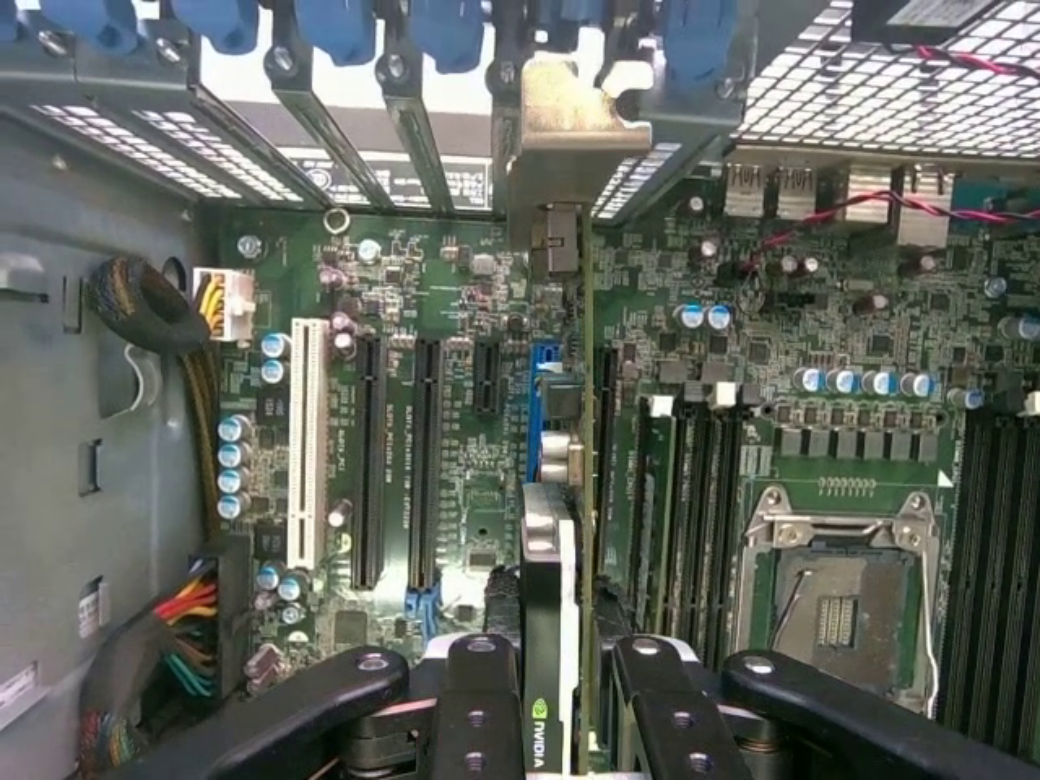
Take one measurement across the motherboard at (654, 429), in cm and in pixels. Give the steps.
Actual span ~ 27.4 cm
Endpoints: (221, 402), (960, 449)
Span in pixels = sqrt((960 - 221)**2 + (449 - 402)**2) = 740 px
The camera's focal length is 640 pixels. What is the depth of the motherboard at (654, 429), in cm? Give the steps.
Depth = focal length * actual span / span in pixels = 640 * 27.4 / 740 = 23.7 cm
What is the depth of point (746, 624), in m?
0.24
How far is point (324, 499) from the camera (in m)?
0.23
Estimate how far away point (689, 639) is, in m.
0.24
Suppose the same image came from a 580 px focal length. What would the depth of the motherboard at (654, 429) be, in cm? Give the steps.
Depth = focal length * actual span / span in pixels = 580 * 27.4 / 740 = 21.5 cm
